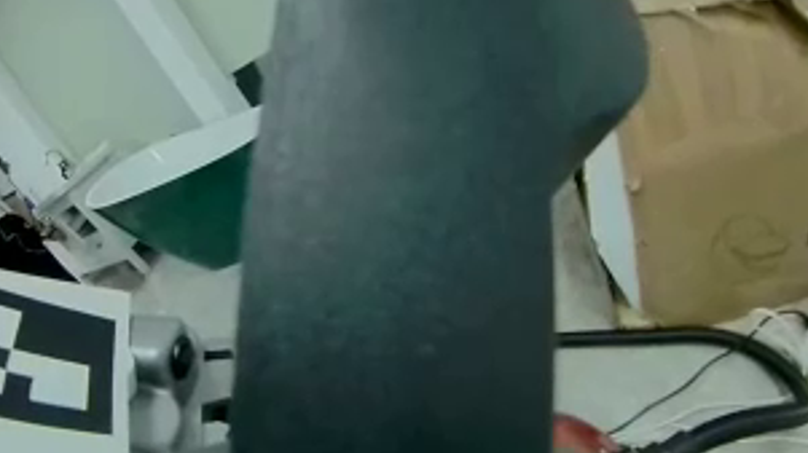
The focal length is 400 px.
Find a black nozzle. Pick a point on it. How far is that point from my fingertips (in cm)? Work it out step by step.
Where the fingertips would meet: pixel (361, 406), depth ≈ 10.7 cm
Black nozzle: pixel (414, 172), depth ≈ 5.3 cm
Forward = object depth − fingertip depth = 5.3 − 10.7 = -5.4 cm
Right of the fingertips ≈ 1.1 cm
Down from the fingertips ≈ -5.9 cm
Straight-line distance = √(forward² + right² + down²) = √((-5.4)² + 1.1² + (-5.9)²) = 8.1 cm
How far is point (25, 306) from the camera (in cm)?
11.9
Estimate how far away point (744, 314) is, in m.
0.664
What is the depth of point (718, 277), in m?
0.629
